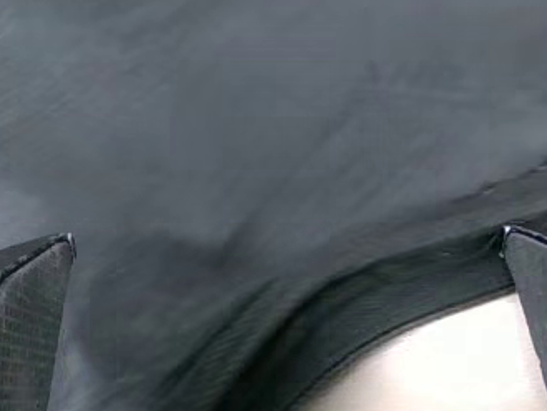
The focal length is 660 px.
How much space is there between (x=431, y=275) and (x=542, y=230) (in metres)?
0.017

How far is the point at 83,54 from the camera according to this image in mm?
140

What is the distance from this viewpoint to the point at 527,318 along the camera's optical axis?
99mm

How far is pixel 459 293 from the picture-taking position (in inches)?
4.26

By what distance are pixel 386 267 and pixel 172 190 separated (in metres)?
0.041

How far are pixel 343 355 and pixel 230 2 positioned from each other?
3.04 inches

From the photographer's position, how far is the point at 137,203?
12.1 cm

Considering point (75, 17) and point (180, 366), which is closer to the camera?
point (180, 366)

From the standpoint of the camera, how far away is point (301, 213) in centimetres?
11.4

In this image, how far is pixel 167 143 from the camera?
0.411 ft

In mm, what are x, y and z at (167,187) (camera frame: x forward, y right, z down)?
(121, -20, -3)

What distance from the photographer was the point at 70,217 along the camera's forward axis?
123mm

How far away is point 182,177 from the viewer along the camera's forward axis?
0.398 ft

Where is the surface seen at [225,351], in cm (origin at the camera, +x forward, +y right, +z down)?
(10.4, -0.8, 2.3)

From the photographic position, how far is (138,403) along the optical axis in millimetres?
103

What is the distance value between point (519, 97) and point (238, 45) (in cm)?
5.4

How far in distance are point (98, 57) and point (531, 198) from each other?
0.296 feet

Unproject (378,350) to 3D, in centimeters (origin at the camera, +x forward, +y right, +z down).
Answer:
(11.0, 1.7, 2.4)

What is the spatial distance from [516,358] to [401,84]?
5.1 cm
